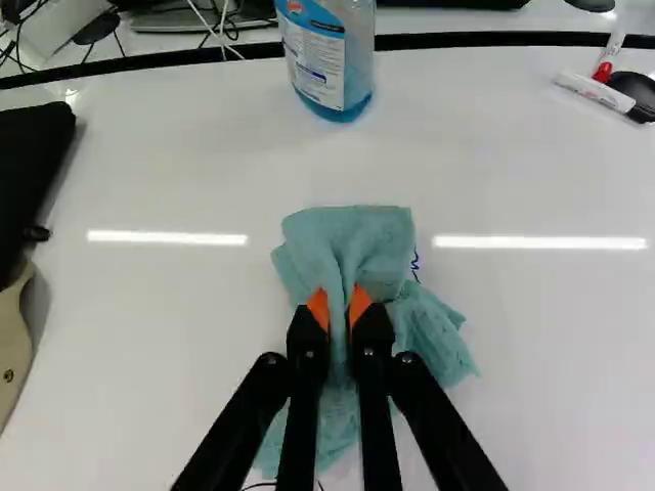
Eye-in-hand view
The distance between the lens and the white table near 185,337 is 23.1 centimetres.
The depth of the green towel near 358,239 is 15.8 centimetres.
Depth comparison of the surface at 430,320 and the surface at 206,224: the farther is the surface at 206,224.
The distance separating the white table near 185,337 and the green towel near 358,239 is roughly 19.5 centimetres.
